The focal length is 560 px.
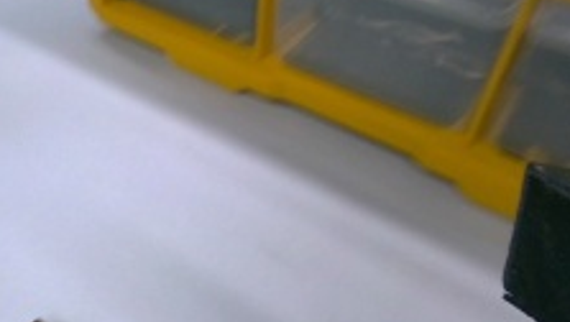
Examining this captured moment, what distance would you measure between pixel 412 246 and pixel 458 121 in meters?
0.07

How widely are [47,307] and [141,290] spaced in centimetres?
4.1

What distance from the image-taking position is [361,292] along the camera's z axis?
0.819 ft

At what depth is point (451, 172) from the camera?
29.0 centimetres

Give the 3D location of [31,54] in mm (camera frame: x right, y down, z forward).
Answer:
(-173, -73, 355)

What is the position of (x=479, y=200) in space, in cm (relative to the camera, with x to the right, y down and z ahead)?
(9.1, 1.9, 28.8)

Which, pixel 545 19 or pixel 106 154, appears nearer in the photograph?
pixel 545 19

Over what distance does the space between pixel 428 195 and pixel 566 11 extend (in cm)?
10.5

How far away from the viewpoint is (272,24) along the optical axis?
0.31m

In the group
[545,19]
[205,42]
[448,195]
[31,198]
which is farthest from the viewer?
[205,42]

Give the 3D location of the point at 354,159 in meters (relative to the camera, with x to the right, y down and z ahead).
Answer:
(0.035, -0.001, 0.308)

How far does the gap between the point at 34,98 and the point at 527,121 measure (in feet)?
0.87

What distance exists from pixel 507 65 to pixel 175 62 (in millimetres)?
195

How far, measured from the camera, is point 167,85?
34.1cm

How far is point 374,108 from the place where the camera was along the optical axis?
30.1 cm

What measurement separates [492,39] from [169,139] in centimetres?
16.5

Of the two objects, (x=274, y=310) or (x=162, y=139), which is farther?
(x=162, y=139)

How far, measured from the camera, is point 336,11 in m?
0.29

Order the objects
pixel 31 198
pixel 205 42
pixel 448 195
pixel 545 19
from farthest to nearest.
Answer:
1. pixel 205 42
2. pixel 448 195
3. pixel 31 198
4. pixel 545 19

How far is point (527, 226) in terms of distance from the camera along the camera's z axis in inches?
3.73

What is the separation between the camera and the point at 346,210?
282 millimetres

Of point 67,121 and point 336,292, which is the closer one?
point 336,292

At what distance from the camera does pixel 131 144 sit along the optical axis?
302 mm
